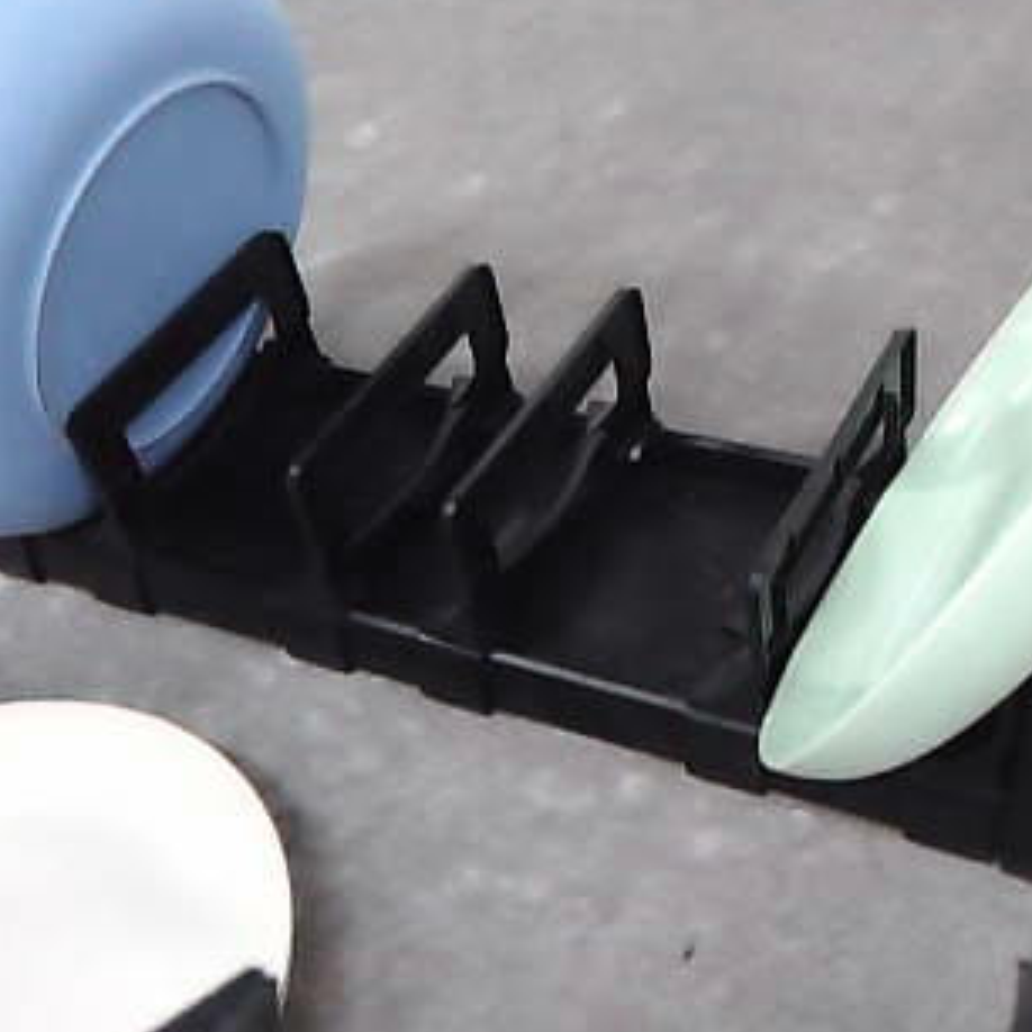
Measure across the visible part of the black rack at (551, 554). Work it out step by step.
Real size ~ 12.8 cm
Edge pixels: (501, 711), (626, 290)
Apparent size = sqrt((626 - 501)**2 + (711 - 290)**2) = 439 px
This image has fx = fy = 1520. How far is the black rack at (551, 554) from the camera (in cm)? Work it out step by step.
Distance = focal length * real size / apparent size = 1520 * 12.8 / 439 = 44.3 cm
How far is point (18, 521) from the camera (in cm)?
47.1
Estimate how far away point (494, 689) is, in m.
0.440
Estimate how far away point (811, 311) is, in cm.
55.5
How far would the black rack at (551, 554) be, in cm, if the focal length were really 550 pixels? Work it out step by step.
Distance = focal length * real size / apparent size = 550 * 12.8 / 439 = 16.0 cm
